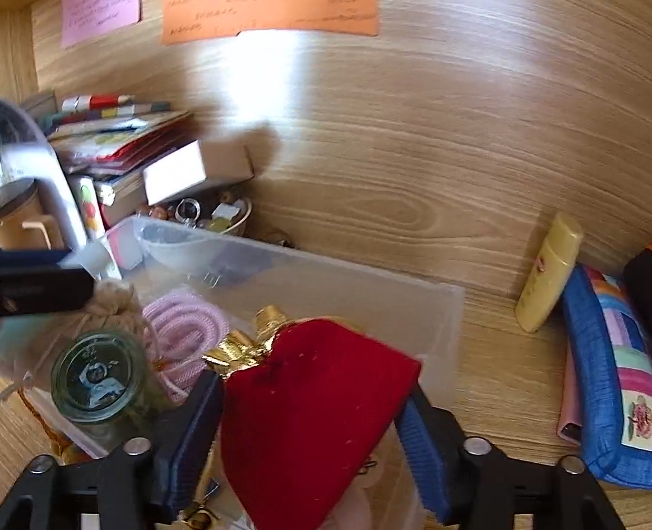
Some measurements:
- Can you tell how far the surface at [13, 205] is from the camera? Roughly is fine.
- roughly 211 mm
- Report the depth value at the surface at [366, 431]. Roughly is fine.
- roughly 95 mm
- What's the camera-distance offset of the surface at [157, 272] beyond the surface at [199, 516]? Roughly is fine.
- roughly 205 mm
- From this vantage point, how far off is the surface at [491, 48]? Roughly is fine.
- roughly 204 mm
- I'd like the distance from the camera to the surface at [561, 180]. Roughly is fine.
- roughly 236 mm
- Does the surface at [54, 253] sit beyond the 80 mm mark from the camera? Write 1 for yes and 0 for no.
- 1
